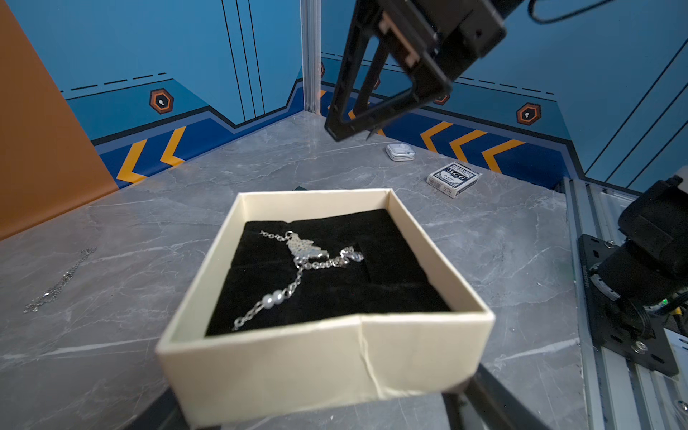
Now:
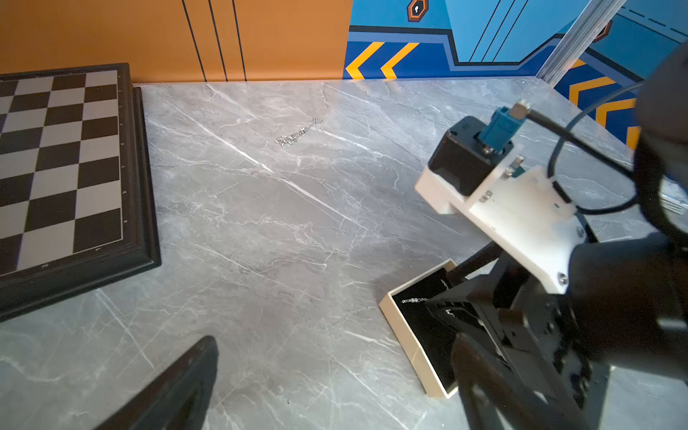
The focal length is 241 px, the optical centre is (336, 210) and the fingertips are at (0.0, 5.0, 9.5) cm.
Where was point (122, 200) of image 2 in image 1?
out of view
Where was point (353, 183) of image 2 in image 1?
[153, 294]
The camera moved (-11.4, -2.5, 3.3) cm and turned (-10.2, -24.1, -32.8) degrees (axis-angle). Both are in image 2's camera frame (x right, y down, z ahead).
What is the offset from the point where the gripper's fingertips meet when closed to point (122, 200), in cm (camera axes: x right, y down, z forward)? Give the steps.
Same point in image 1: out of view, so can't triangulate
Depth ≈ 23.7 cm
Right of the camera = (x - centre x) * depth / focal length = (122 - 336) * 23.7 / 241 = -21.0 cm
Down from the camera = (y - centre y) * depth / focal length = (200 - 210) * 23.7 / 241 = -1.0 cm
From the fingertips = (right, down, depth) - fingertips = (-21.0, -1.0, 23.7) - (0.0, 5.0, 9.5) = (-21.0, -6.0, 14.2) cm
If I closed now, would that point be between the fingertips? no
